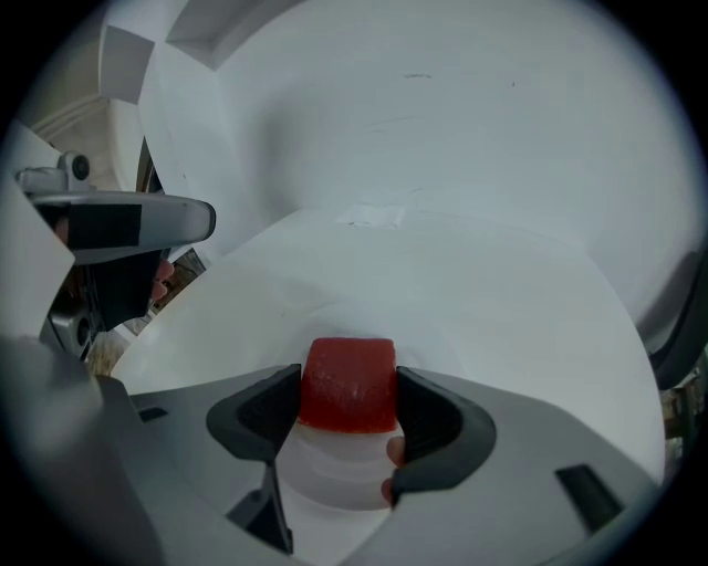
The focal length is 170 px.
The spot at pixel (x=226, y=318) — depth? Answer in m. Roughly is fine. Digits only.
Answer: 0.18
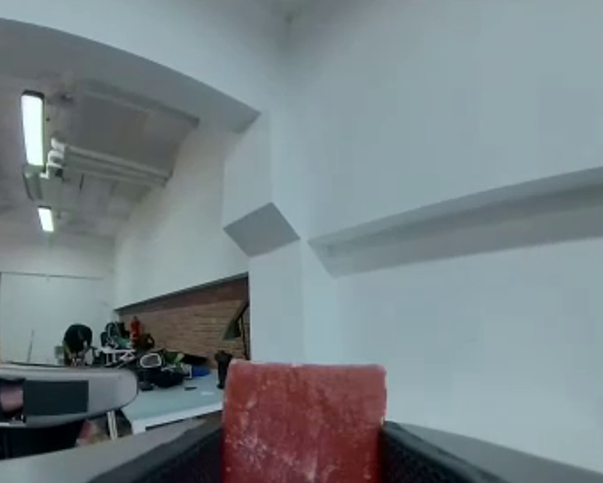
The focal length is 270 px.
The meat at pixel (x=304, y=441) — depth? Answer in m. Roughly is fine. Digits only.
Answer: 0.08
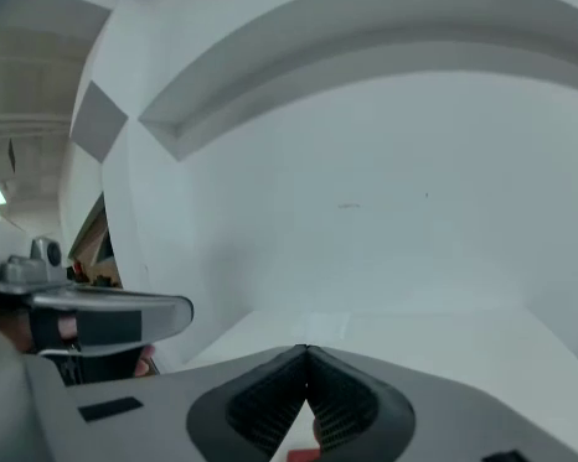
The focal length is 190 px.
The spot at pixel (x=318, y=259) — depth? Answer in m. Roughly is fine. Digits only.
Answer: 0.46
